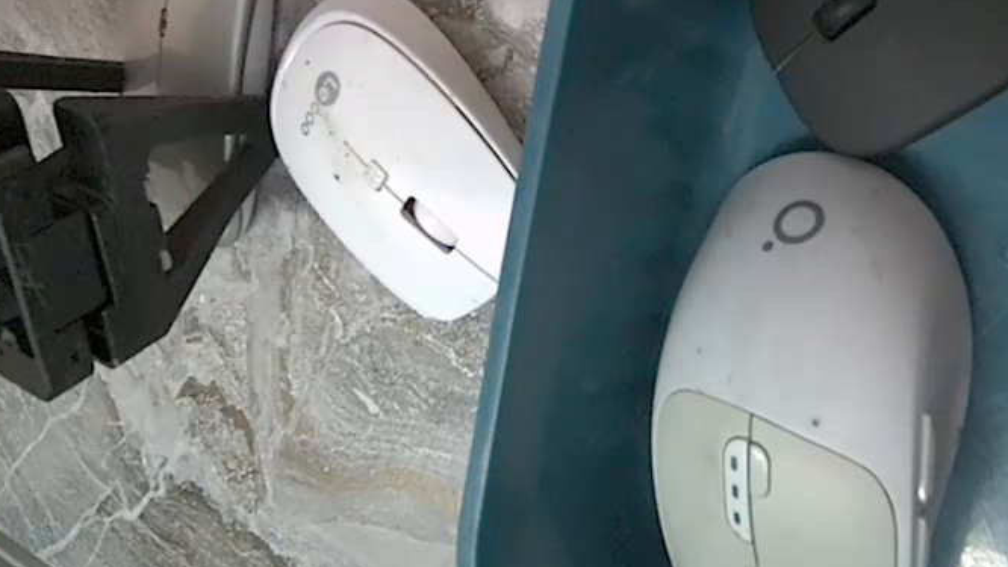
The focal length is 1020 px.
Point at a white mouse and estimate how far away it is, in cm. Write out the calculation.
Position in the image: (819, 343)
Opposite edges: (656, 379), (953, 453)
Size in the image = sqrt((953 - 656)**2 + (453 - 379)**2) = 306 px
Actual size ~ 6.3 cm
Depth = focal length * actual size / size in the image = 1020 * 6.3 / 306 = 21.0 cm
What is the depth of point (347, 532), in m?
0.337
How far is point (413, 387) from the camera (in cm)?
31.8
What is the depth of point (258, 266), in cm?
35.5
